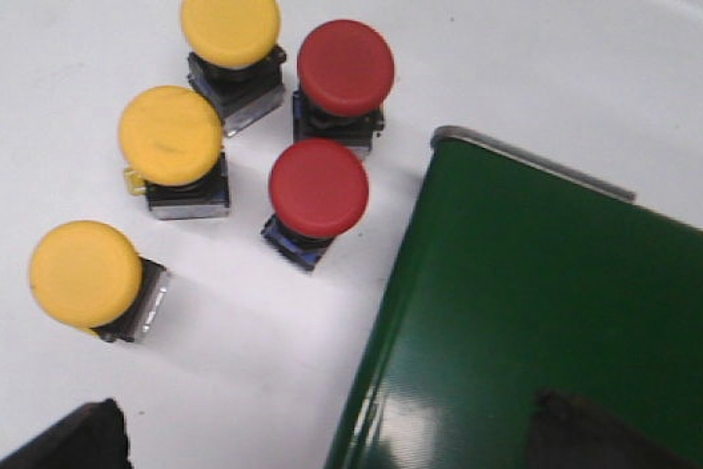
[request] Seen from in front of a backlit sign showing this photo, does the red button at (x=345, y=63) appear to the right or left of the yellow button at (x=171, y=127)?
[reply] Right.
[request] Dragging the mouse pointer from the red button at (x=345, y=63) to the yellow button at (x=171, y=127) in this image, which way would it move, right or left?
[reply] Left.
